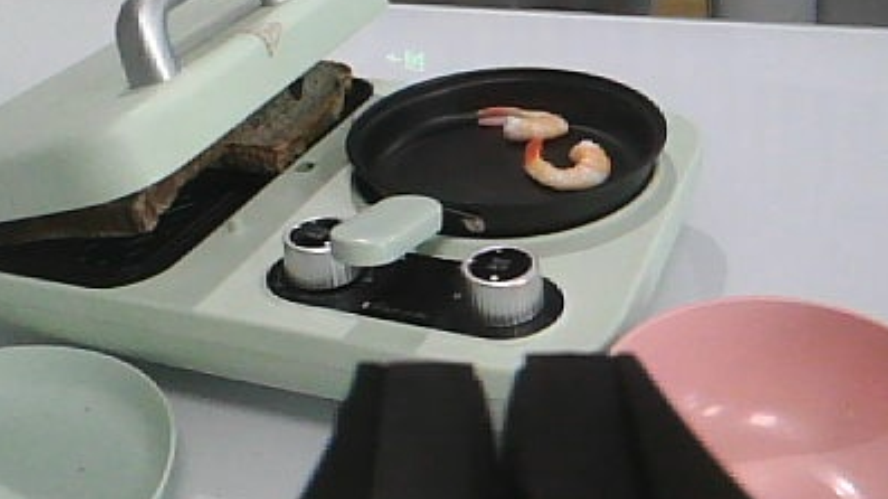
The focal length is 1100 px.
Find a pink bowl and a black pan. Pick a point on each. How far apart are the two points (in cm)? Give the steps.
Pink bowl: at (839, 421), depth: about 43.6 cm
Black pan: at (417, 144), depth: about 60.5 cm
Gap in the image plane: about 20.6 cm
Depth gap = 60.5 - 43.6 = 16.9 cm
Distance = sqrt(gap in the image plane^2 + depth gap^2) = sqrt(20.6^2 + 16.9^2) = 26.6 cm
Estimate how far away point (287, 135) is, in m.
0.583
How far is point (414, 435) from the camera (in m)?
0.097
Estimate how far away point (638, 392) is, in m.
0.103
